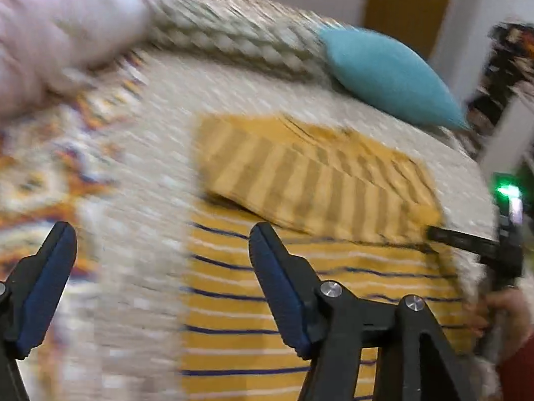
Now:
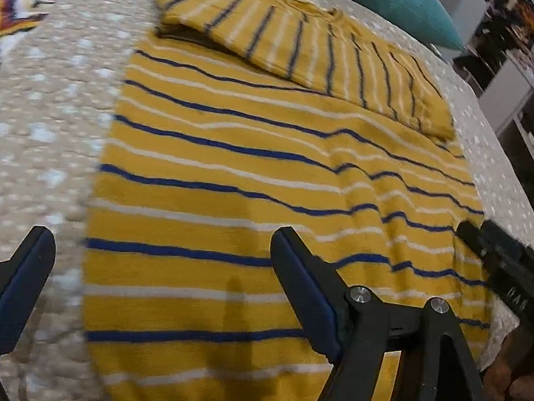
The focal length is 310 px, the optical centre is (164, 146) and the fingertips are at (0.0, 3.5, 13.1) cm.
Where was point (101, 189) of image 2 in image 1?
[185, 341]
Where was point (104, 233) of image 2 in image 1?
[191, 366]
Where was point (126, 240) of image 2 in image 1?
[204, 369]
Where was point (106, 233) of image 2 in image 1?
[193, 366]
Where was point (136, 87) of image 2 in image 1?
[197, 259]
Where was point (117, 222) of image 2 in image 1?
[197, 359]
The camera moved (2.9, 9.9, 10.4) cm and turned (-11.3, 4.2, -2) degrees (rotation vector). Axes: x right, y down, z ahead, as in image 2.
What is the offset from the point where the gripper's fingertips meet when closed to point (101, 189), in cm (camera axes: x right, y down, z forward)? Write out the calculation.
Same point in image 1: (185, 341)
Lens distortion: too large to triangulate
Depth ≈ 15.7 cm
Right of the camera = (x − centre x) × depth / focal length = (101 − 164) × 15.7 / 310 = -3.2 cm
Down from the camera = (y − centre y) × depth / focal length = (189 − 146) × 15.7 / 310 = 2.2 cm
From the fingertips = (right, down, depth) − fingertips = (-3.2, 2.2, 15.7) − (0.0, 3.5, 13.1) = (-3.2, -1.3, 2.6) cm
Would the fingertips close on that exact spot? no
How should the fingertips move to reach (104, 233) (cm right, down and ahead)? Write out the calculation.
Same point in image 1: (191, 366)
Lens distortion: too large to triangulate
Depth ≈ 14.3 cm
Right of the camera ≈ -2.9 cm
Down from the camera ≈ 4.2 cm
From the fingertips = (right, down, depth) − fingertips = (-2.9, 4.2, 14.3) − (0.0, 3.5, 13.1) = (-2.9, 0.7, 1.2) cm
Would the fingertips close on that exact spot? maybe
